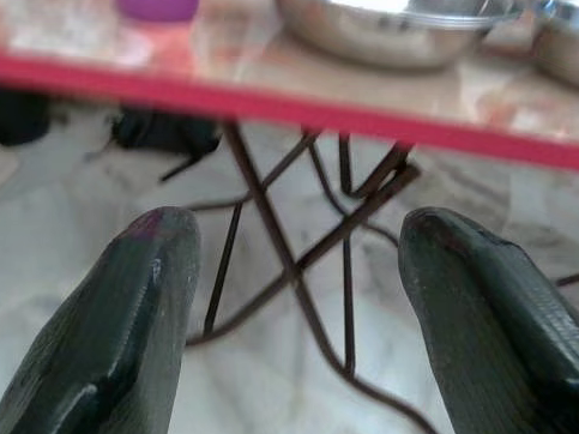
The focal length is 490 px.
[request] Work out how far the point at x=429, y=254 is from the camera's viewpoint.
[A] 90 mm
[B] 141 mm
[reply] [A]
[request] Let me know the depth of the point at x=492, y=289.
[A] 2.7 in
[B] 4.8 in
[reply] [A]
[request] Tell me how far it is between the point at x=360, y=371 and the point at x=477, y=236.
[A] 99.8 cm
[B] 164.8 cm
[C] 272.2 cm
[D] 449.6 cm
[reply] [A]
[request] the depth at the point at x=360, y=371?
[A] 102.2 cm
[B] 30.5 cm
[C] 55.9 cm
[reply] [A]
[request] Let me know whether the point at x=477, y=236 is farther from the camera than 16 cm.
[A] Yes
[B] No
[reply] [B]
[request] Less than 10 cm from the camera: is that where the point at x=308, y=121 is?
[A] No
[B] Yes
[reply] [A]
